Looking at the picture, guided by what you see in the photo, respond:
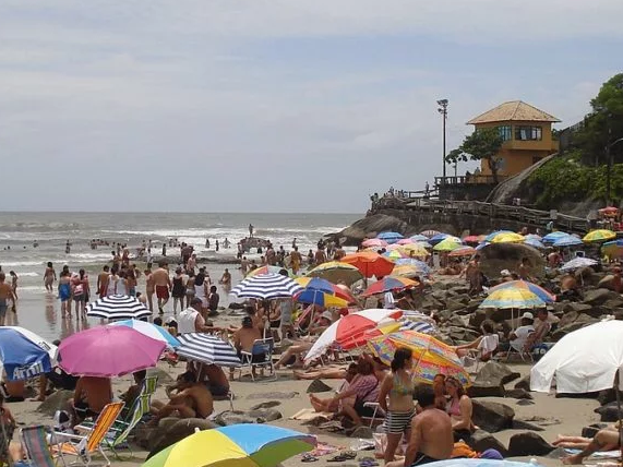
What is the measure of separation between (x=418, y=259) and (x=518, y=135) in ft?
128

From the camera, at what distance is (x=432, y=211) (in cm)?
5354

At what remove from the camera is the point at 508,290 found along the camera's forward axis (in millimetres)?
16198

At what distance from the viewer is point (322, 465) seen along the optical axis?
33.8 ft

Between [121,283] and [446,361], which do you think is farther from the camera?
[121,283]

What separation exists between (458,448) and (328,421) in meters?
2.97

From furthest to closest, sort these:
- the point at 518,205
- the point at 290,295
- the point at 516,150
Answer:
the point at 516,150 → the point at 518,205 → the point at 290,295

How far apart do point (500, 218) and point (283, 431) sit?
41654mm

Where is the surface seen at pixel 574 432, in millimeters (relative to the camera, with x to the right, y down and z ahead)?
(2961, 2247, 11806)

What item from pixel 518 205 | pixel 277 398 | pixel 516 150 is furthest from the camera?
pixel 516 150

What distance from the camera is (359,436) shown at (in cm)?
1166

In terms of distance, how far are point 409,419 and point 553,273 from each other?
21930mm

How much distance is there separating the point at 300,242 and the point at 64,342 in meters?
66.5

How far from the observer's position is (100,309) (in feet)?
48.0

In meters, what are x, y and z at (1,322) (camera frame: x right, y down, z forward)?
(-7.51, 2.16, 24.33)

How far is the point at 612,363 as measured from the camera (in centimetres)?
749

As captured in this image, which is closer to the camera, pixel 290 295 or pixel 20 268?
pixel 290 295

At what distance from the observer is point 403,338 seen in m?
11.3

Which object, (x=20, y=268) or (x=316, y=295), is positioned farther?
(x=20, y=268)

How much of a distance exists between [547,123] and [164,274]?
4298cm

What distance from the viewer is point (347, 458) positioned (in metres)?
10.6

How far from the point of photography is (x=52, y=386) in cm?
1533

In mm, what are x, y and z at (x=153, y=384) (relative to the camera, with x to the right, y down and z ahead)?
(-1793, 1712, 11495)
